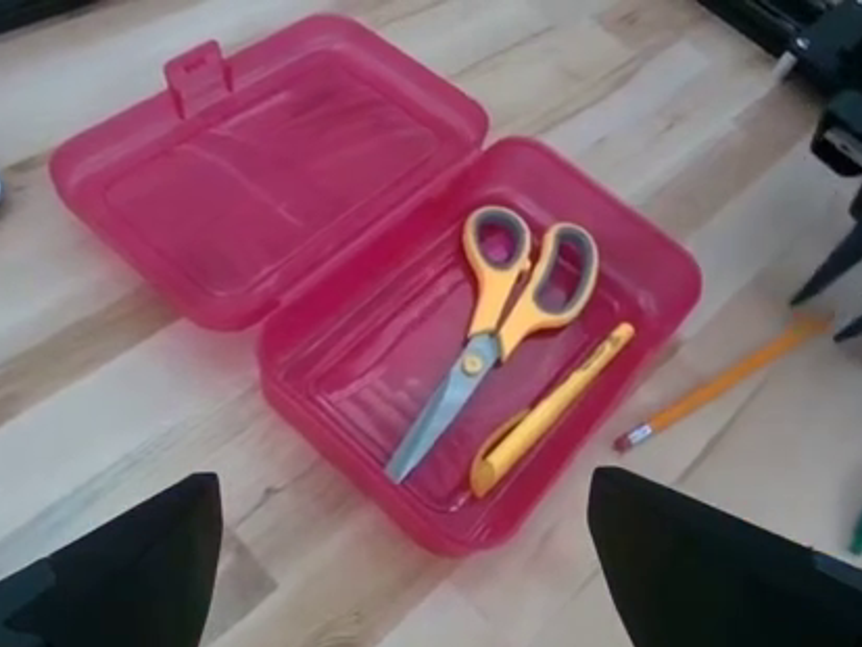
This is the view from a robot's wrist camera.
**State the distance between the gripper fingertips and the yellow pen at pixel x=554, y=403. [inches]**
9.6 in

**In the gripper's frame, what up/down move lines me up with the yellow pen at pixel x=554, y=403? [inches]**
down: 2.7 in

